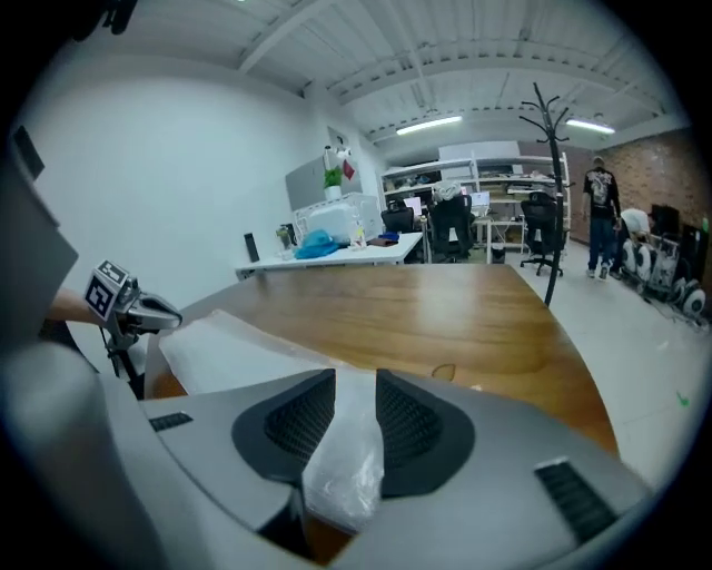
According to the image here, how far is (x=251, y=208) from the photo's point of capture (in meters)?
1.16

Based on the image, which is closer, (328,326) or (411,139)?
(328,326)

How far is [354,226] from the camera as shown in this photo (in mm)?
644

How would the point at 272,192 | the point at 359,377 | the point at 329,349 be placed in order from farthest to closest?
1. the point at 272,192
2. the point at 329,349
3. the point at 359,377

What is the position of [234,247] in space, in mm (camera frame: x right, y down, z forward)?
(-890, -264, 1069)

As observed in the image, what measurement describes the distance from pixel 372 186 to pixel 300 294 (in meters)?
3.14

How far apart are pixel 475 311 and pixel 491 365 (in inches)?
4.05

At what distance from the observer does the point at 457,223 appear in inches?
63.70

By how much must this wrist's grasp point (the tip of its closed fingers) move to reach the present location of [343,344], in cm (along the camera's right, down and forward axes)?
(-0.7, 2.4, 9.8)

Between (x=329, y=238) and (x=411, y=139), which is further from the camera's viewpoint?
(x=411, y=139)

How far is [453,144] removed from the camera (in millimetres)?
2692

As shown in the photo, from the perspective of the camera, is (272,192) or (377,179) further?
(377,179)

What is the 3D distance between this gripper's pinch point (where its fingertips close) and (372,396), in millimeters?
60

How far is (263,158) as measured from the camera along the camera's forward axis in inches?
45.61

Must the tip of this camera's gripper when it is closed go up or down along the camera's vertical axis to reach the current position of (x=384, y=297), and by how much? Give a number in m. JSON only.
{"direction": "up", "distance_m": 0.026}

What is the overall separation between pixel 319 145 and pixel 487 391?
2274 millimetres

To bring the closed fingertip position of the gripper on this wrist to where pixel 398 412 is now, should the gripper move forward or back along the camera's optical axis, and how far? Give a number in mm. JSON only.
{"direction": "back", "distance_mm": 33}

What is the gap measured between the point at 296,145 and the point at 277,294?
72.89 inches

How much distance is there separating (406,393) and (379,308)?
202mm

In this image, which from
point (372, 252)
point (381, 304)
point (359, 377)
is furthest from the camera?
point (372, 252)

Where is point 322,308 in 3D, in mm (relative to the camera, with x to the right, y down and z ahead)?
(-61, 48, 310)

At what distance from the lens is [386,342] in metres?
0.19

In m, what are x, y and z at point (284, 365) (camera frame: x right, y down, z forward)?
(-0.086, 0.100, 0.183)

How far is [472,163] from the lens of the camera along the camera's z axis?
7.291ft

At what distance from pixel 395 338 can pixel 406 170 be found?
367.1cm

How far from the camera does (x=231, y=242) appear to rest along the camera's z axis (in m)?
1.05

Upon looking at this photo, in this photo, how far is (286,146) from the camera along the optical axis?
133.3cm
